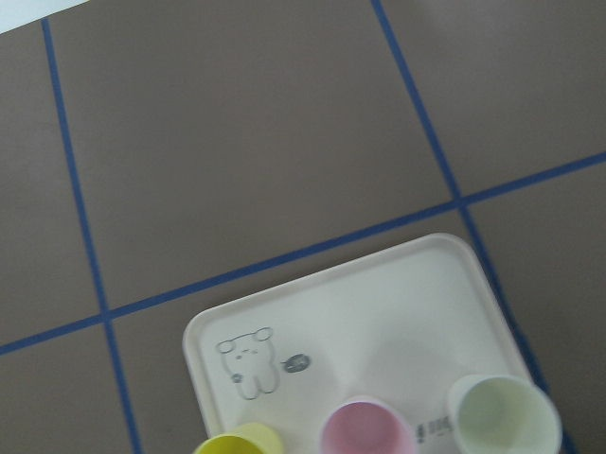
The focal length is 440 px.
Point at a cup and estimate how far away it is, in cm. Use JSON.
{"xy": [499, 413], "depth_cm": 40.6}
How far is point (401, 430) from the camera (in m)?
0.42
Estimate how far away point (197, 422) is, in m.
0.45
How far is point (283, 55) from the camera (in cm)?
51.2
